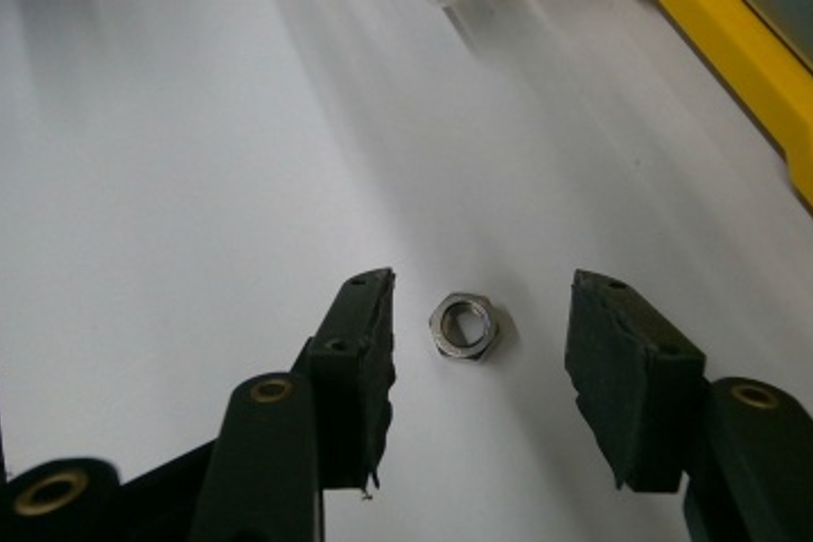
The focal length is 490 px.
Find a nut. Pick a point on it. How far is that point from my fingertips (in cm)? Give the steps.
Where the fingertips would meet: at (471, 308), depth ≈ 11.2 cm
Nut: at (459, 346), depth ≈ 15.5 cm
Ahead = object depth - fingertip depth = 15.5 - 11.2 = 4.3 cm
Right of the fingertips ≈ 0.0 cm
Down from the fingertips ≈ 1.5 cm
Distance = sqrt(ahead^2 + right^2 + down^2) = sqrt(4.3^2 + 0.0^2 + 1.5^2) = 4.6 cm
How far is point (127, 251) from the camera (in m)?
0.200
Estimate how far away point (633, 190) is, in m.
0.167
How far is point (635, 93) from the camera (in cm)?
17.8
